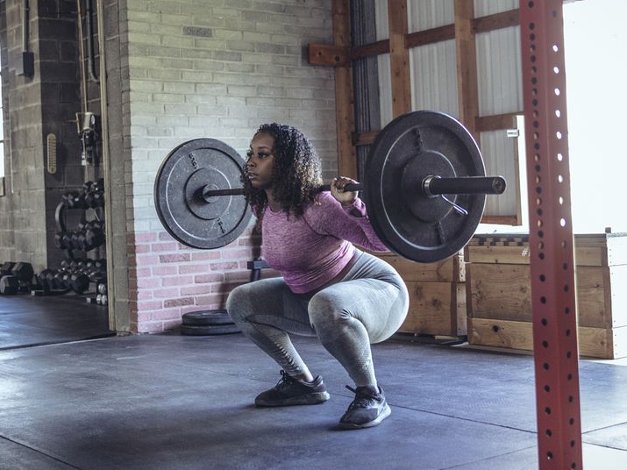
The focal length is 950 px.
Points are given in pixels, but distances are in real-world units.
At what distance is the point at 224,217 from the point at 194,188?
22 centimetres

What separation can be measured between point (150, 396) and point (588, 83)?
316cm

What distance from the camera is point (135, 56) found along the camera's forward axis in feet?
20.6

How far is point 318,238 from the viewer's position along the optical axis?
11.9 feet

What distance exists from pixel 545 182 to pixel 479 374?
2182mm

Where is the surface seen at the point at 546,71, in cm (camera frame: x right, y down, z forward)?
(61, -43, 248)

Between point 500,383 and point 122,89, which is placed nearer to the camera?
point 500,383

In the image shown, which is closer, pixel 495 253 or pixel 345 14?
pixel 495 253

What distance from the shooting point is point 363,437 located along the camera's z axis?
337 centimetres

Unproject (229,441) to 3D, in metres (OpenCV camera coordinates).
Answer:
(-0.30, 0.73, 3.38)

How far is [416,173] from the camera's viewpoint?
297 cm

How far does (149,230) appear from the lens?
6.38m

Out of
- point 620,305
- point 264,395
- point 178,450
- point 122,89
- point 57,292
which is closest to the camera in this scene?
point 178,450

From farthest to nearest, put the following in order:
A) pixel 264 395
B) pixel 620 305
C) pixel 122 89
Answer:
pixel 122 89, pixel 620 305, pixel 264 395

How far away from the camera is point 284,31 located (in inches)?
275

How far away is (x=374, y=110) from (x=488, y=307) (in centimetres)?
227

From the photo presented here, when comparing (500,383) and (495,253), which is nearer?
(500,383)

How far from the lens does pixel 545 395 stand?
2.47 meters

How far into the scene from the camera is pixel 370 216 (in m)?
2.91

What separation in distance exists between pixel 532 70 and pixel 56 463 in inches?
77.5

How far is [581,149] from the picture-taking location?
5.68m

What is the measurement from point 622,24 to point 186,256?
3.17m

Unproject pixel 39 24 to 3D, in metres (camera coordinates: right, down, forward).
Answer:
(-2.79, -2.15, 9.79)
